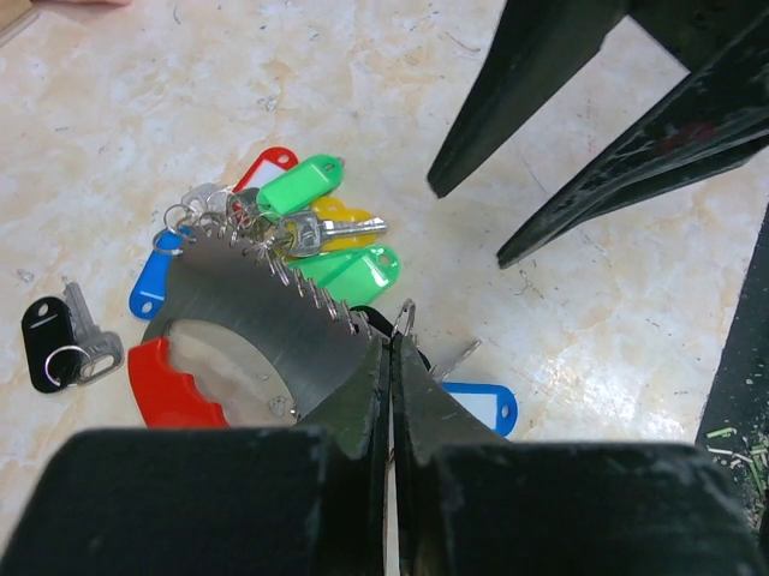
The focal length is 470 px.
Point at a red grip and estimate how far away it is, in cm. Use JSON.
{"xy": [170, 401], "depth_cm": 19.5}
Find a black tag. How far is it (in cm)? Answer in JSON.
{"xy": [46, 327], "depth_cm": 21.7}
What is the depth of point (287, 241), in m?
0.228
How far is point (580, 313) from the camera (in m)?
0.220
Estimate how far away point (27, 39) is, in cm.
29.0
